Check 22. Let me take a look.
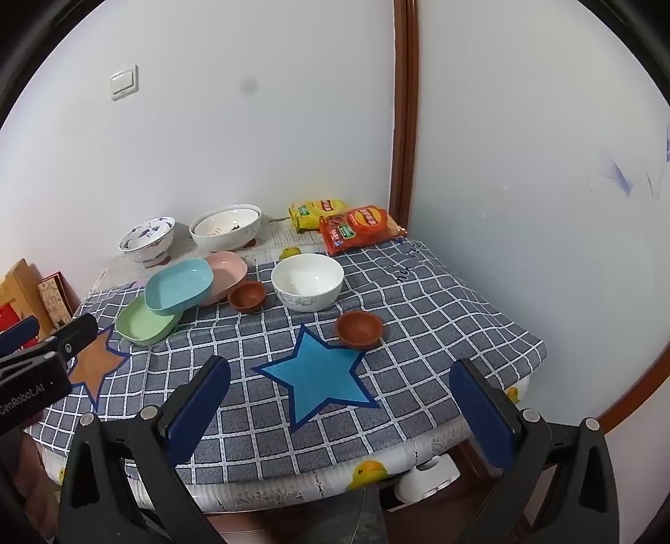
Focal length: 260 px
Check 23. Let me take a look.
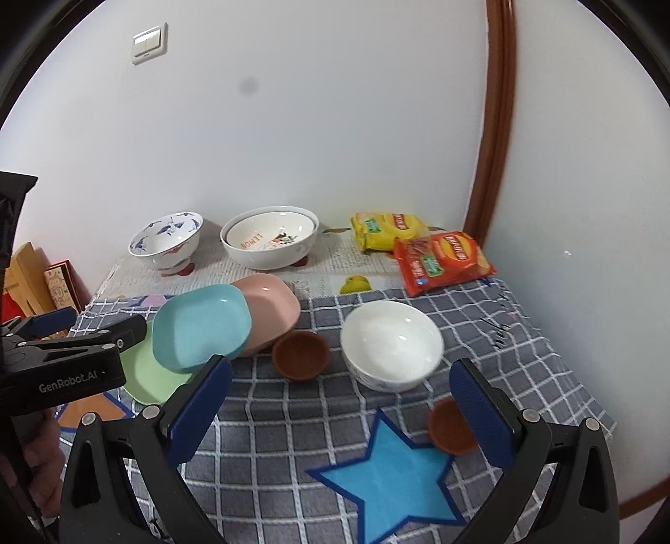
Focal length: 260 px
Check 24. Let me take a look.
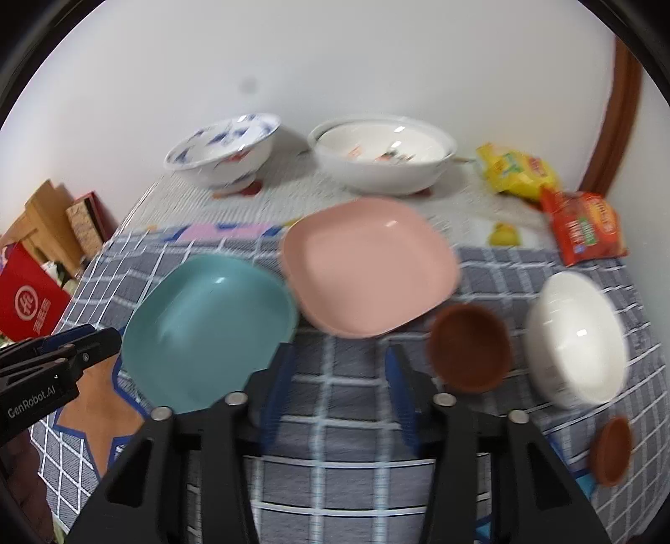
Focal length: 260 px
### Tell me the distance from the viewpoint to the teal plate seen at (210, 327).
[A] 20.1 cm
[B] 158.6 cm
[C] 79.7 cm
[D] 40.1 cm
[A]

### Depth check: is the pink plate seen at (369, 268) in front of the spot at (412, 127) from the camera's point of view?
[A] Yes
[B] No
[A]

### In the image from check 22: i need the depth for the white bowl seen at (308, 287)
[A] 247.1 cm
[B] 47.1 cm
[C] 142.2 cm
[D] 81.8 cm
[B]

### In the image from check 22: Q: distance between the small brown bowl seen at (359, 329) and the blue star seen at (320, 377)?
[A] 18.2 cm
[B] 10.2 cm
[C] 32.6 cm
[B]

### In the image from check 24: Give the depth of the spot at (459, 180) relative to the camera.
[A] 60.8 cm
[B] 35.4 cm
[B]

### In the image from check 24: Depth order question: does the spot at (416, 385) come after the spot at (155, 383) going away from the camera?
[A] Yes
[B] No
[B]

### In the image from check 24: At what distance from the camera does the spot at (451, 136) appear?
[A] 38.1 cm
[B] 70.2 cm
[A]

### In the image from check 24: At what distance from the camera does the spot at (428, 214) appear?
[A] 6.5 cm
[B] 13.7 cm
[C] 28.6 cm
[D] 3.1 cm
[C]

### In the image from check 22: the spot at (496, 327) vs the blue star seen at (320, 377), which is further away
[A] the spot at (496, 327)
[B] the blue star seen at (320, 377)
[A]

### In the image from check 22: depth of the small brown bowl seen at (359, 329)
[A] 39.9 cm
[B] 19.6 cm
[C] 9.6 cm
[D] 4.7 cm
[A]

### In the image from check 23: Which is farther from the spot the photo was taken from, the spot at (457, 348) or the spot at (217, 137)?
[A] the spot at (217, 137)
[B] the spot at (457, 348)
[A]

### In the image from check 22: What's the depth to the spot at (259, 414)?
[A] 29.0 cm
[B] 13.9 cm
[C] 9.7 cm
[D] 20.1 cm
[A]

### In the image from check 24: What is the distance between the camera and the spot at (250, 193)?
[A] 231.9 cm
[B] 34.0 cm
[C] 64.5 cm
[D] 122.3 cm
[B]

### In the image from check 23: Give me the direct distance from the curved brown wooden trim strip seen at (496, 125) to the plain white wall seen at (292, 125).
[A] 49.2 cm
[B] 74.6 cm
[A]

